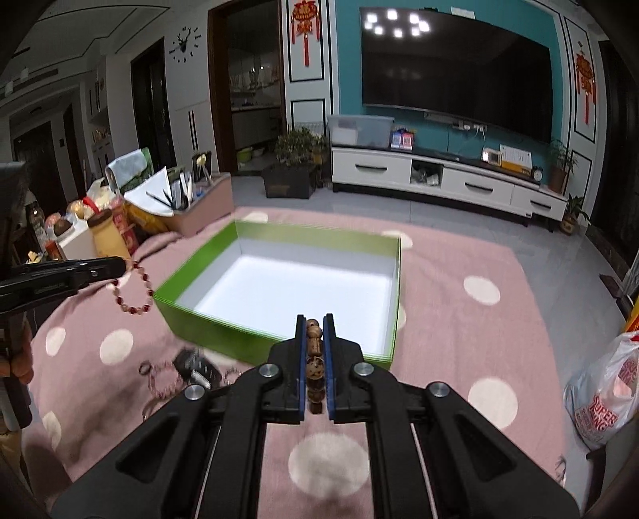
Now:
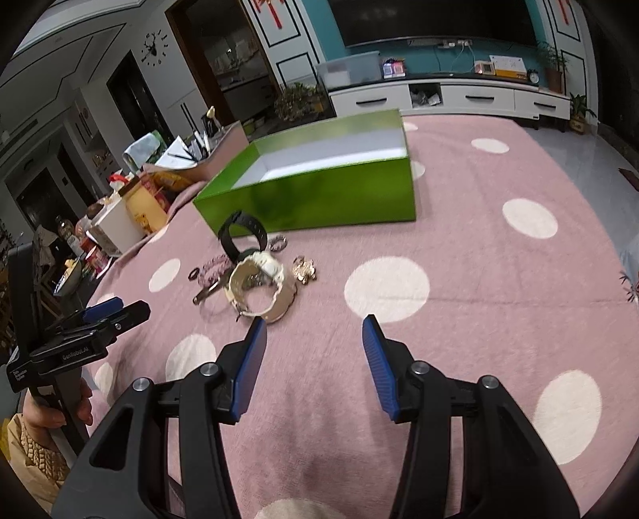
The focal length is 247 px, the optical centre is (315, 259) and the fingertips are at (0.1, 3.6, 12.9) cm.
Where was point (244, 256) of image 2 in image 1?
[195, 381]
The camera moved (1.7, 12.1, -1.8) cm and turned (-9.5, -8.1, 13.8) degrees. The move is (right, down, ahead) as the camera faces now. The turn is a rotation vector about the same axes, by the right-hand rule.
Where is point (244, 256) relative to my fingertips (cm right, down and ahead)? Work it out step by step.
In image 1: (195, 381)
Lens distortion: too large to triangulate
Estimated depth: about 28.3 cm
Right of the camera: about -8.5 cm
Down from the camera: about -0.3 cm
From the fingertips = (right, down, depth) - fingertips = (-8.5, -0.3, 28.3) - (0.1, 3.6, 12.9) = (-8.6, -3.9, 15.4) cm
Between the fingers? no
